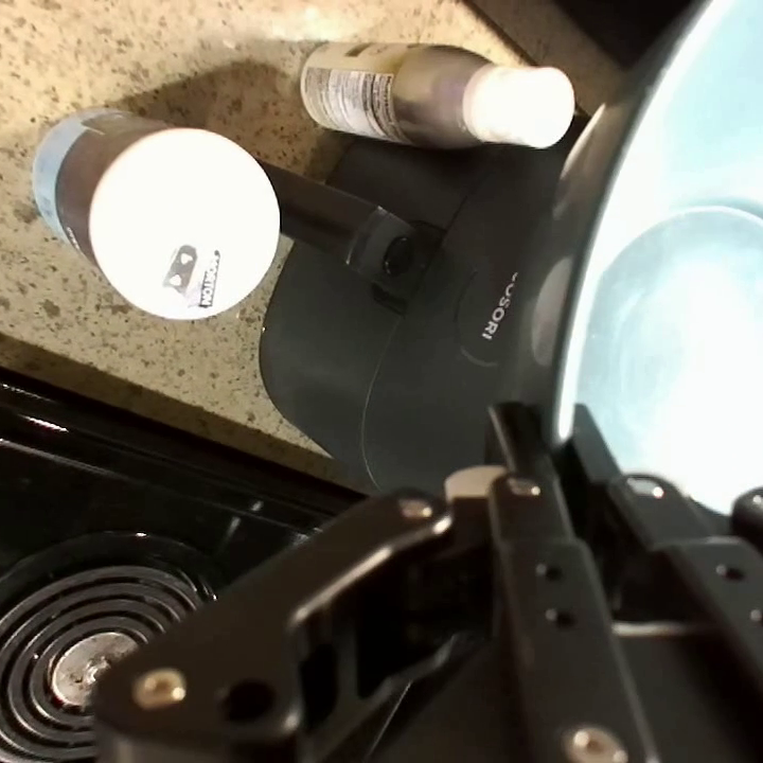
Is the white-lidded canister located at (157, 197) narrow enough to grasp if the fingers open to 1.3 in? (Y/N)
N

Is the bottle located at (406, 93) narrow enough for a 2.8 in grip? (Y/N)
Y

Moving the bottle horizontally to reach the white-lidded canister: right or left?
left

